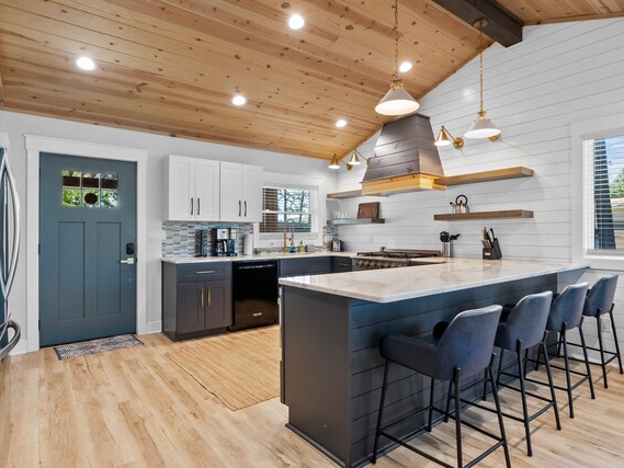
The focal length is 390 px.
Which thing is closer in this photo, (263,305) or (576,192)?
(576,192)

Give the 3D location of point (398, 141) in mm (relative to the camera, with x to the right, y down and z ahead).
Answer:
(1049, -1112, 4615)

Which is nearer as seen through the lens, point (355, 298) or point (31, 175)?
point (355, 298)

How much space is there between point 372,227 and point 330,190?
3.72 feet

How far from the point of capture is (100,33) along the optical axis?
3.31 meters

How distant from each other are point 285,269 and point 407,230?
1793 millimetres

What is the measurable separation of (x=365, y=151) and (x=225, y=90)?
257 cm

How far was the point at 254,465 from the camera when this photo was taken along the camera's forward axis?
2.11 metres

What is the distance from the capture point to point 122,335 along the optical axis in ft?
15.3

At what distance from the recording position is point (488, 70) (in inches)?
174

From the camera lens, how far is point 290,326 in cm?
249

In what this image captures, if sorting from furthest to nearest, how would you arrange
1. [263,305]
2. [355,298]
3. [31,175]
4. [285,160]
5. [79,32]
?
1. [285,160]
2. [263,305]
3. [31,175]
4. [79,32]
5. [355,298]

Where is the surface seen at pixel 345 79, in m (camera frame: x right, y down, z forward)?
(0.41, -1.84, 4.57)

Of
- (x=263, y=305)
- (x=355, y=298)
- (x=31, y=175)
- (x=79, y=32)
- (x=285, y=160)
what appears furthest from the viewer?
(x=285, y=160)

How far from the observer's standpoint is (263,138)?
5.55 metres

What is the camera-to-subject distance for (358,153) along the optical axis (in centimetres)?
612

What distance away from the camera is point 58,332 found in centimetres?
431

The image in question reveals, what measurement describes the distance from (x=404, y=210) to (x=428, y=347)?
3.80 metres

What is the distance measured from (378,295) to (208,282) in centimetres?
323

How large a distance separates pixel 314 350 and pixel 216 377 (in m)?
1.50

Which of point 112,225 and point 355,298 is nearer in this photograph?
point 355,298

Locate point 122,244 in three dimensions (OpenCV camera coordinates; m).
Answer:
(-2.25, 0.13, 4.67)

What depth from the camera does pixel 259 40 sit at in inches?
147
